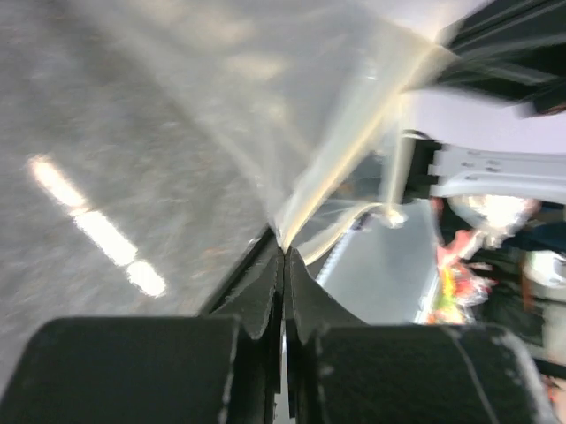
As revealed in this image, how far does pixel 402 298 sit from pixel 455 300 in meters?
0.502

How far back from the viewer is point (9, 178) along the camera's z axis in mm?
236

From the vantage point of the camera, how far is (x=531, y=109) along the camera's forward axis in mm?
191

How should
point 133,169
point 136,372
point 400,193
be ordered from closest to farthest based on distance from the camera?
point 136,372 < point 133,169 < point 400,193

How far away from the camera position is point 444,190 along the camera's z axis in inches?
18.26

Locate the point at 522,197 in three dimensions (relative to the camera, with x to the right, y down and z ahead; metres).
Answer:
(0.299, -0.020, 0.438)

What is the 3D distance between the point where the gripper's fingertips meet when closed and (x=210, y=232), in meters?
0.234

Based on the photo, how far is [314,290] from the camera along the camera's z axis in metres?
0.096

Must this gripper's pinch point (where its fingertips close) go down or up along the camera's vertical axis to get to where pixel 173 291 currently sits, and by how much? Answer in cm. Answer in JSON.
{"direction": "down", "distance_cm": 5.7}

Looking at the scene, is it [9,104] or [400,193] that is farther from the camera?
[400,193]

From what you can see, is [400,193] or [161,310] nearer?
[161,310]

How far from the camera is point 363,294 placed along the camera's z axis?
0.638 meters

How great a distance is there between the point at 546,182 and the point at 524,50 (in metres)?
0.322

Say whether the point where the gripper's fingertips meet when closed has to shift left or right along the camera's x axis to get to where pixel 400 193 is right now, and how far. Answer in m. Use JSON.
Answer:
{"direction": "right", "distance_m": 0.158}

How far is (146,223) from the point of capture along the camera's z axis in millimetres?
313

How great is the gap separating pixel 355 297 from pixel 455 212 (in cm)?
46.2

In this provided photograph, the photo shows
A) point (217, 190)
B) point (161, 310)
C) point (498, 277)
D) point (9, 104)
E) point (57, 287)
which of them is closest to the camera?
point (9, 104)

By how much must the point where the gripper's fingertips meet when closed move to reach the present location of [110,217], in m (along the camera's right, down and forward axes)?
(-0.147, -0.015, 0.139)

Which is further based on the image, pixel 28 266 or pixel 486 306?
pixel 486 306

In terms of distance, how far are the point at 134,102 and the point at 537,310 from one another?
13.506 ft

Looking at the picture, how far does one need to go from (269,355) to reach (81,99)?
0.288 m

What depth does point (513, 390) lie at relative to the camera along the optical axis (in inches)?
1.17

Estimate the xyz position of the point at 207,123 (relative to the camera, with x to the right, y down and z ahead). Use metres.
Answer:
(-0.084, -0.094, 0.362)

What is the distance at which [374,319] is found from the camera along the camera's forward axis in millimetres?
679

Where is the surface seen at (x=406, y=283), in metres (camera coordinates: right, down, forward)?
(0.274, 0.164, 0.801)

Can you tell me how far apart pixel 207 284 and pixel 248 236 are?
7.6cm

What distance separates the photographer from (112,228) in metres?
0.290
